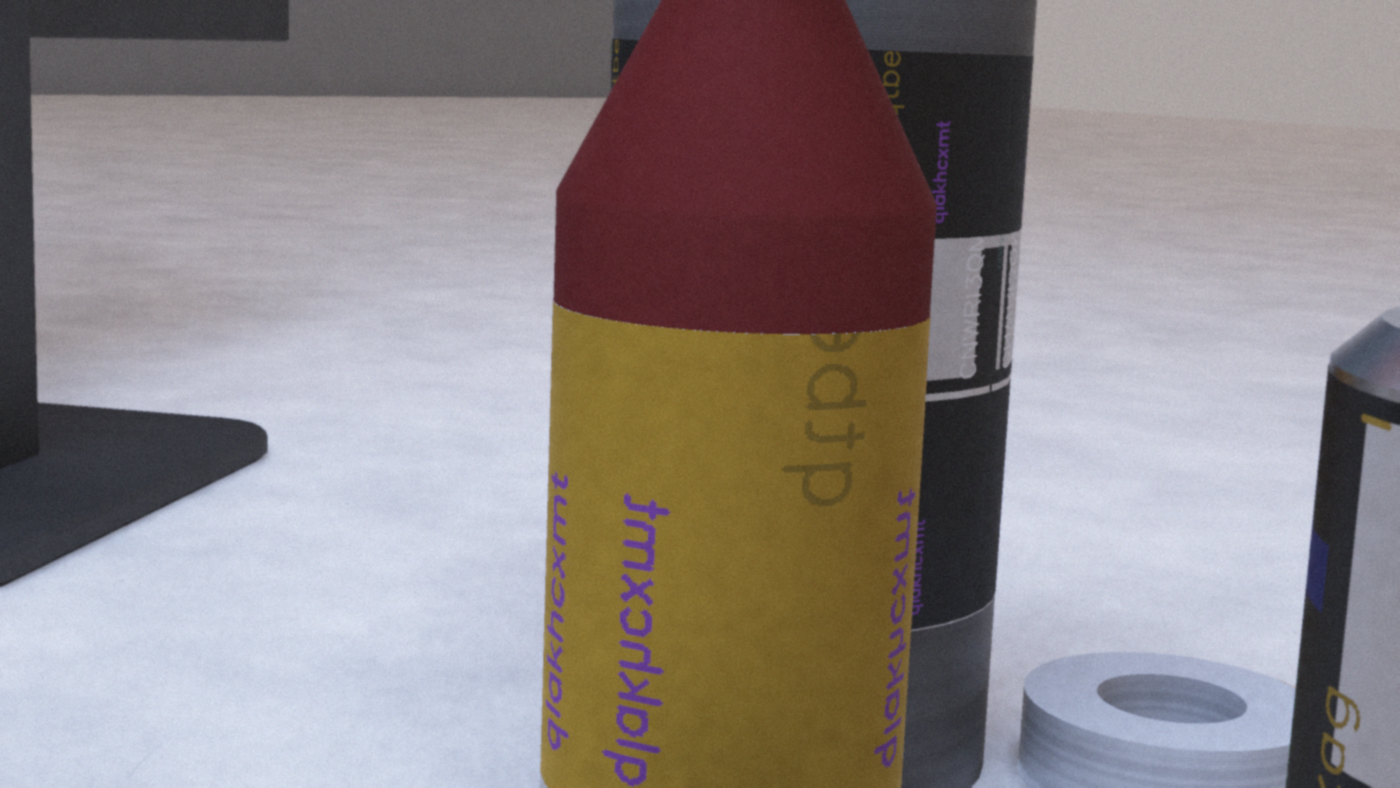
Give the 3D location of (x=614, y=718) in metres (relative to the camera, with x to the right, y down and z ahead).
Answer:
(-0.014, 0.053, 0.316)

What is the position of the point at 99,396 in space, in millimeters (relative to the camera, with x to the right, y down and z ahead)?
(-249, 1, 800)

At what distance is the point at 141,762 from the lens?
410 millimetres

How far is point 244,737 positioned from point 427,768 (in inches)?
1.76

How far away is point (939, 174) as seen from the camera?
373 millimetres

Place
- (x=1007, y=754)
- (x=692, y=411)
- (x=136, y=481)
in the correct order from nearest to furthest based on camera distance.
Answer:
(x=692, y=411)
(x=1007, y=754)
(x=136, y=481)

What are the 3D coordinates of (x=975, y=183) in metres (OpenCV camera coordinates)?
(0.054, -0.041, 0.379)

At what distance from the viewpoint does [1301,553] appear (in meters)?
0.624

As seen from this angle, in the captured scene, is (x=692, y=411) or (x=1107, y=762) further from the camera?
(x=1107, y=762)

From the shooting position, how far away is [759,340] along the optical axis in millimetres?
299

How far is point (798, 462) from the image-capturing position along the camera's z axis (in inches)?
11.96

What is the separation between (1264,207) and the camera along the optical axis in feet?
6.867

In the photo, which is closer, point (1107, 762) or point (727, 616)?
point (727, 616)

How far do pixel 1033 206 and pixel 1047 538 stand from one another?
4.554 feet

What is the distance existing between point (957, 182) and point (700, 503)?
0.105 meters

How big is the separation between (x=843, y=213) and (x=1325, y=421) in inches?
5.33

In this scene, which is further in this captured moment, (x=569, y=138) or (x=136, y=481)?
(x=569, y=138)

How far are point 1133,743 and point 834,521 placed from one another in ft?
0.388

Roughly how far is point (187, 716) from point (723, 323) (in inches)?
7.95

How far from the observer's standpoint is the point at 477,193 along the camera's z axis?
1860 millimetres

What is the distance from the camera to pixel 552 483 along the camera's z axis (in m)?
0.326

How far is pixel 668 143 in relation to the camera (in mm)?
302

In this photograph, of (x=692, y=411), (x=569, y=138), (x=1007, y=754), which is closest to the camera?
(x=692, y=411)
